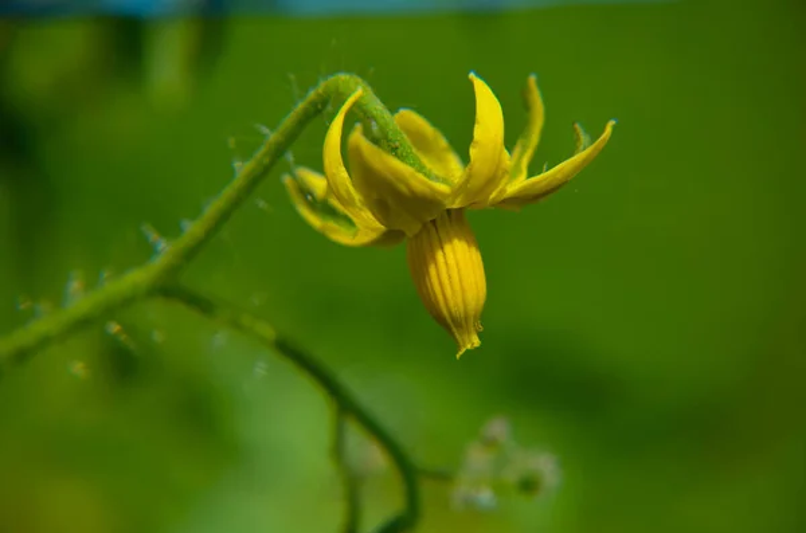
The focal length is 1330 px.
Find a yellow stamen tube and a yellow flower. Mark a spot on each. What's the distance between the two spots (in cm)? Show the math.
Yellow stamen tube: at (450, 275), depth: about 8.6 cm
Yellow flower: at (434, 199), depth: about 8.4 cm
Gap across the image: about 0.5 cm
Depth gap = 8.6 - 8.4 = 0.2 cm
Straight-line distance = sqrt(gap across the image^2 + depth gap^2) = sqrt(0.5^2 + 0.2^2) = 0.5 cm
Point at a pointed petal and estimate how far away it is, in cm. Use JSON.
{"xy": [340, 171], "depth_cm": 8.2}
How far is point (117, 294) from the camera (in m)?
0.092
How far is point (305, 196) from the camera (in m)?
0.090
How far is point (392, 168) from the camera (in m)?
0.080
